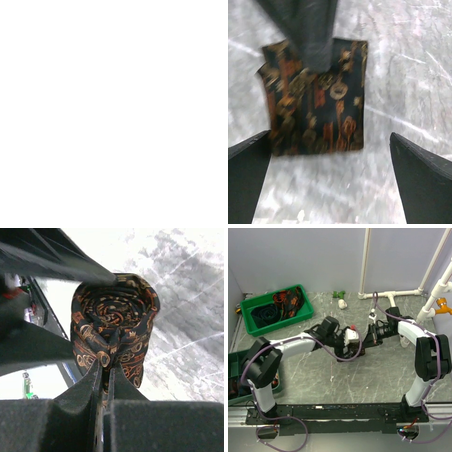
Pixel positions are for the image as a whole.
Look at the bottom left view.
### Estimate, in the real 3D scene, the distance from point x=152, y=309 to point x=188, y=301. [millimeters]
77

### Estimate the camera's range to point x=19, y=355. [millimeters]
196

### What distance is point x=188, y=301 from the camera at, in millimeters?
199

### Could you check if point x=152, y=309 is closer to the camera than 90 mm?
No.

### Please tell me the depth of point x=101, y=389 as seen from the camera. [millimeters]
91

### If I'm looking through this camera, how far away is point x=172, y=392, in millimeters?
244

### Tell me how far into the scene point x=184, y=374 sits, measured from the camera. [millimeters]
223

